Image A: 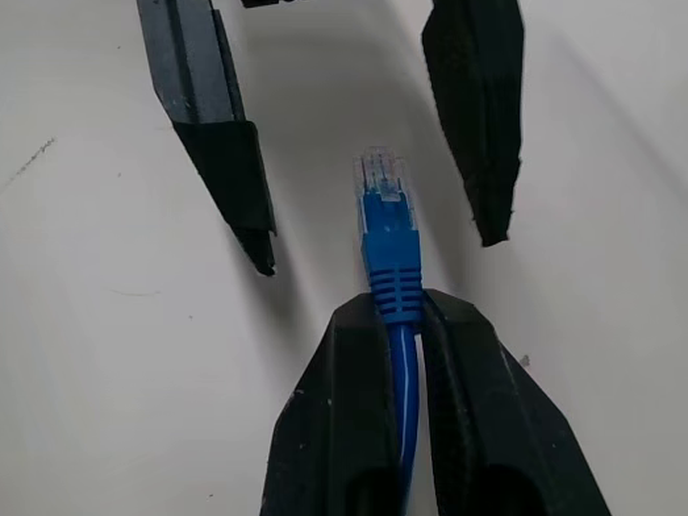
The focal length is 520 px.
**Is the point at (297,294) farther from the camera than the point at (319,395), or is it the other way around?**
point at (297,294)

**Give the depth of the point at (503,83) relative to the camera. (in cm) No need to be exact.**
10

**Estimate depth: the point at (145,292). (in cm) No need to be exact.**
14

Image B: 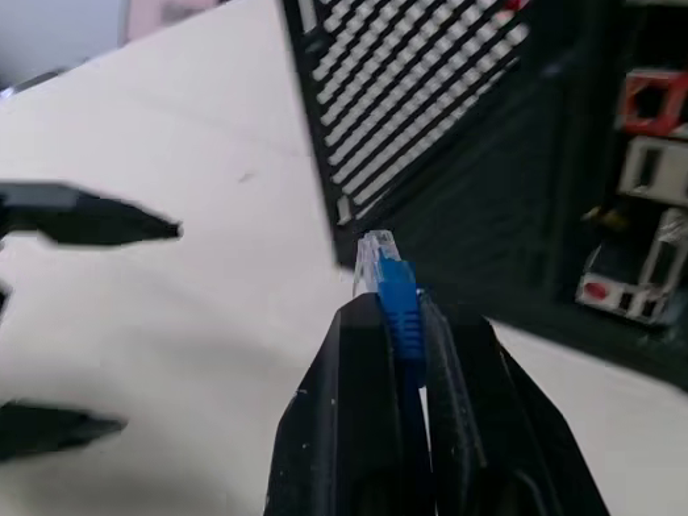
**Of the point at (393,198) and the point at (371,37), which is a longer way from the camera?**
point at (393,198)

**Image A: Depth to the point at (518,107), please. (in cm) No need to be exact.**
11

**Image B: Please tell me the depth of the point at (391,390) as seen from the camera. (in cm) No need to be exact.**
7

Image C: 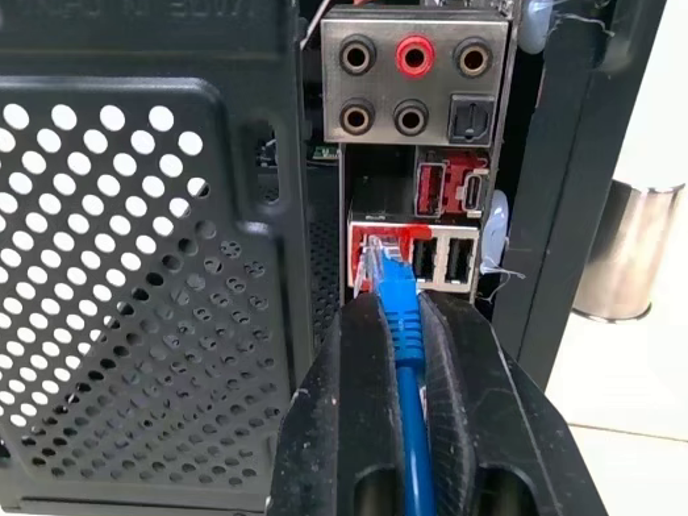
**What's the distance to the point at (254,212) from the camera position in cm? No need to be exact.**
12

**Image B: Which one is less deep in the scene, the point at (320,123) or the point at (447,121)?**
point at (447,121)

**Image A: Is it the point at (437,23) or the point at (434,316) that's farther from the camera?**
point at (437,23)

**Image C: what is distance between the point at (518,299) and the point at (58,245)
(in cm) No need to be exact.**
12

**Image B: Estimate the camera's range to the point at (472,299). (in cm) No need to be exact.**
26

